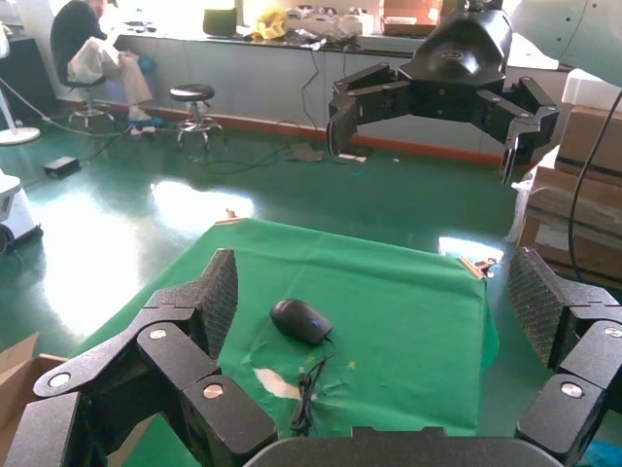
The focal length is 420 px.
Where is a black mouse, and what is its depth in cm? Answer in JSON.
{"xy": [302, 323], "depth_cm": 65.1}
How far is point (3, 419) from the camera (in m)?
0.518
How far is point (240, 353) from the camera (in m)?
0.630
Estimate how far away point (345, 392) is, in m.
0.582
